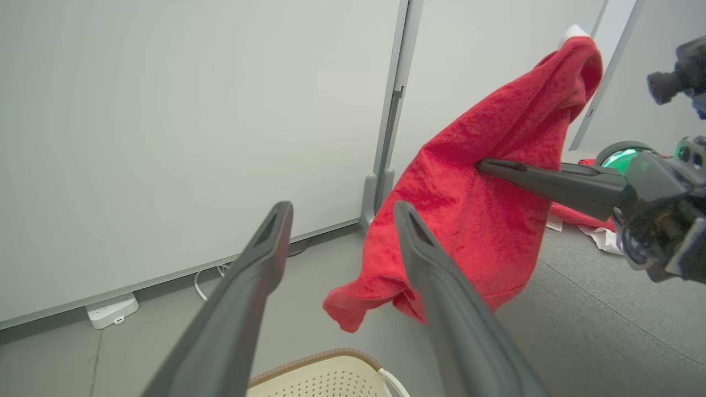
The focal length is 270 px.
What distance separates the spot at x=618, y=105 from the camera? Measure in cm. Answer: 107.9
What distance separates the spot at x=364, y=300 from the camera? Measure in cm. Answer: 14.9
What distance separates the spot at x=572, y=143 from the camera? Measure in cm. Answer: 125.0
What distance separates the spot at x=479, y=19 from the camera? Measure in cm. Answer: 77.1
What distance separates the spot at x=360, y=336 from the camera? Measure in cm. Answer: 61.9
What distance separates the spot at x=402, y=91 from the camera? Measure in cm. Answer: 75.4
From this vantage point, how far off is the spot at x=95, y=203? Measure in cm. Answer: 48.1
